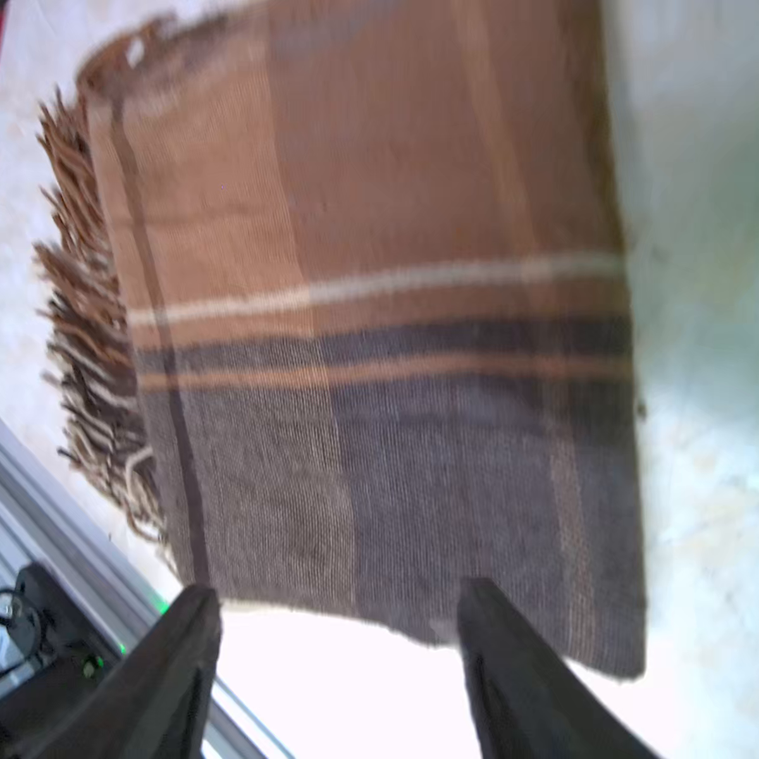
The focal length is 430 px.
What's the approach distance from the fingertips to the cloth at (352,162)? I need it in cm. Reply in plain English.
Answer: Ignoring sideways offset, the cloth at (352,162) is ahead of the fingertips along the gripper's axis by 12.0 cm.
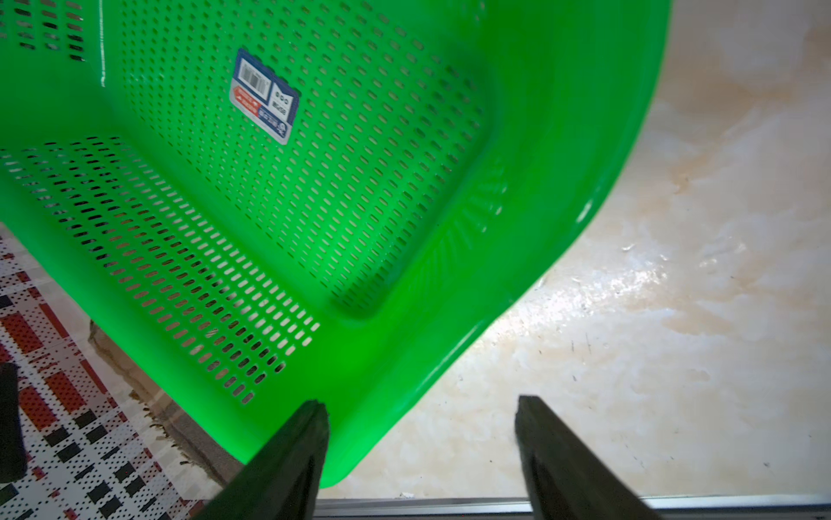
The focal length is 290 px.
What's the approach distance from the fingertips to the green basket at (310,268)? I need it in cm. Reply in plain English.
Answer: Ignoring sideways offset, the green basket at (310,268) is ahead of the fingertips along the gripper's axis by 13.1 cm.
